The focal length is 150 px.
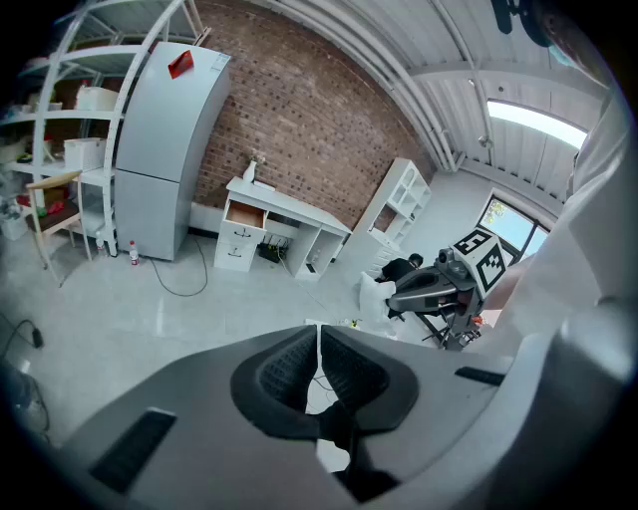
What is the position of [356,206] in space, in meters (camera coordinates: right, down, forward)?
(0.578, -0.745, 2.281)

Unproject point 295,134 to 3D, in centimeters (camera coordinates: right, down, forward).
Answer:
(-26.3, -129.9, 138.5)

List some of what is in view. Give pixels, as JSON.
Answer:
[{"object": "grey fridge", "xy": [160, 149]}]

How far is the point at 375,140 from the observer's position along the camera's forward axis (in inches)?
68.39

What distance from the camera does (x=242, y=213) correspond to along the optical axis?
47.77 inches

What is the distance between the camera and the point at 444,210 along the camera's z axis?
229.8 centimetres

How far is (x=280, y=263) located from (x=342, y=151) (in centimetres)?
164.4

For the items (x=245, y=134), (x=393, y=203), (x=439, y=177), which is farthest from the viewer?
(x=439, y=177)

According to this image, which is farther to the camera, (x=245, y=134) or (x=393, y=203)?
(x=393, y=203)

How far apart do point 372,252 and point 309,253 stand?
0.903 m

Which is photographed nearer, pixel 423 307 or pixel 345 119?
pixel 423 307

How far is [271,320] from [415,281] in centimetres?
120.8

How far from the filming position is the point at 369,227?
2.210 meters

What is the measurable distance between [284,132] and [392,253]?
2.116m

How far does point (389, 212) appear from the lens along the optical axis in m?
2.550

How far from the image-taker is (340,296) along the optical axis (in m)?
1.949

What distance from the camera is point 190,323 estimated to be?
0.789m

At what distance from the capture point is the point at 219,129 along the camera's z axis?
3.486 ft
